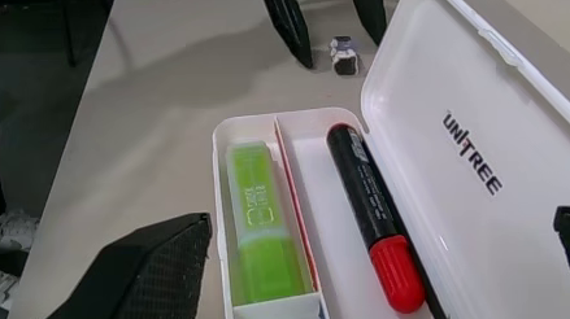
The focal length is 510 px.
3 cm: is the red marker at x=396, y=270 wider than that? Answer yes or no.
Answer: no
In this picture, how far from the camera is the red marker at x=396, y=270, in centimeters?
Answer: 17.9 cm
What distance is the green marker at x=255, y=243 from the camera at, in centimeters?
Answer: 18.3 cm
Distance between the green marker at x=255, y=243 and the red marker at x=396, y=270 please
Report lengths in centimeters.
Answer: 5.1 cm
